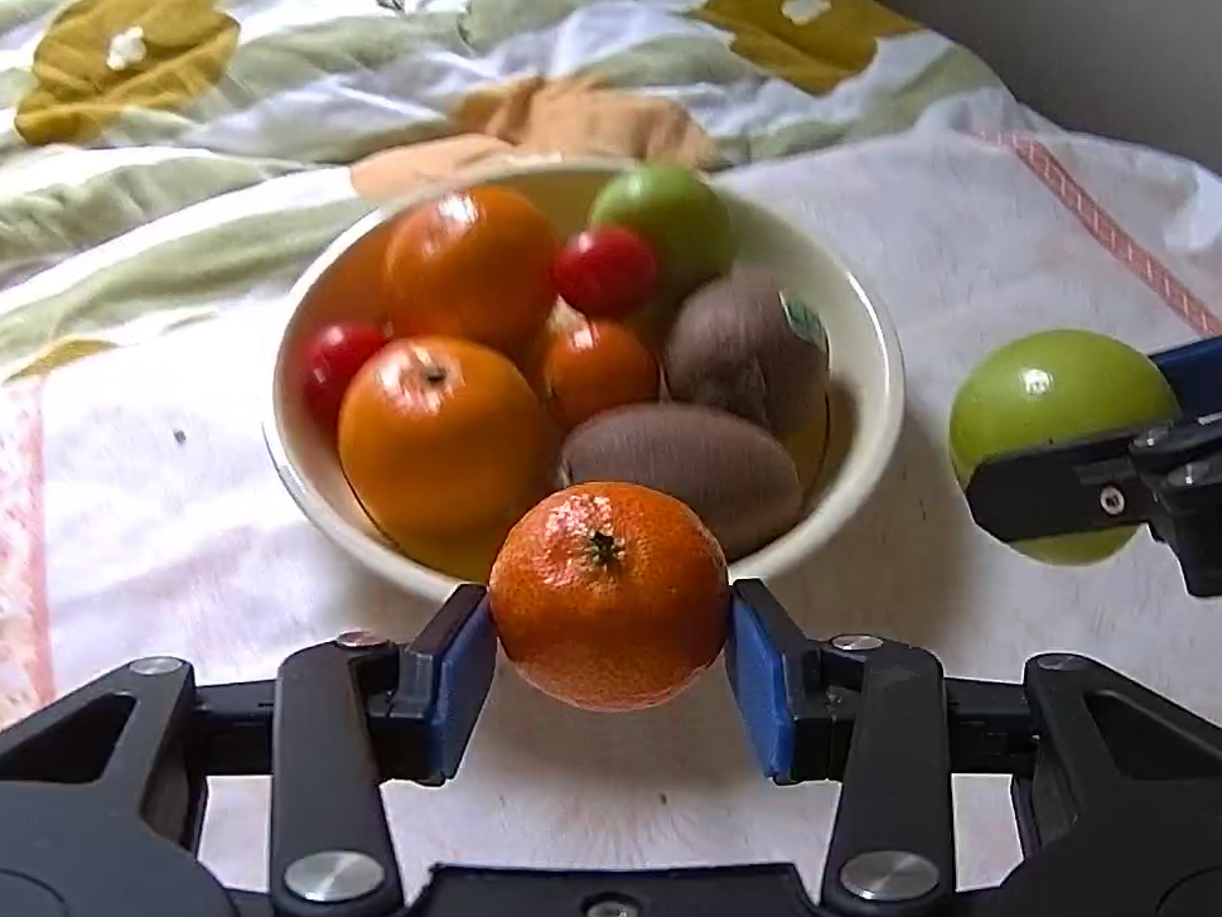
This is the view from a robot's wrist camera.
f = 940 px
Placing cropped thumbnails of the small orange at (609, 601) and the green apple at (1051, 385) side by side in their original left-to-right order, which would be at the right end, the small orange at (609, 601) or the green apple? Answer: the green apple
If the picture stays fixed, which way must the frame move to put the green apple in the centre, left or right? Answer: right
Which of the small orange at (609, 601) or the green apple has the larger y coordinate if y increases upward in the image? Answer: the green apple
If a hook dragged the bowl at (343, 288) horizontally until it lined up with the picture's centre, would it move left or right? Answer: right
